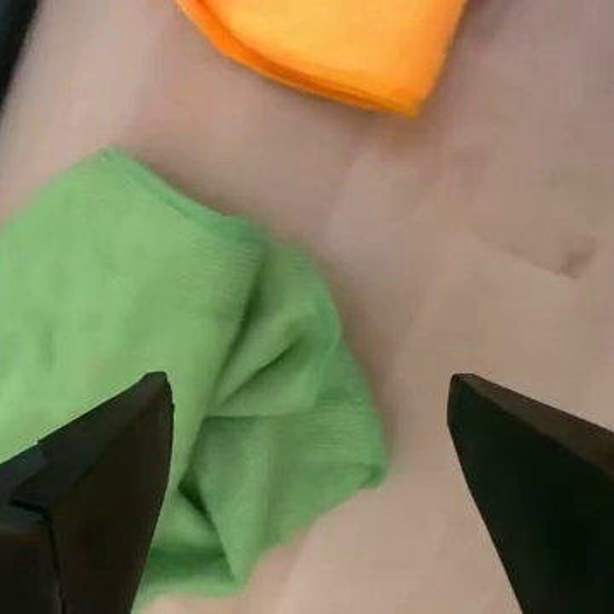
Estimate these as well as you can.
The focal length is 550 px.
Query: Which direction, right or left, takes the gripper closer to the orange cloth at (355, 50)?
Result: Right.
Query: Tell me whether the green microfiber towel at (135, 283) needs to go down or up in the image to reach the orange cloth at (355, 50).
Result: Up.
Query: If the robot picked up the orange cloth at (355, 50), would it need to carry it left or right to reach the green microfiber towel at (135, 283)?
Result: Left.
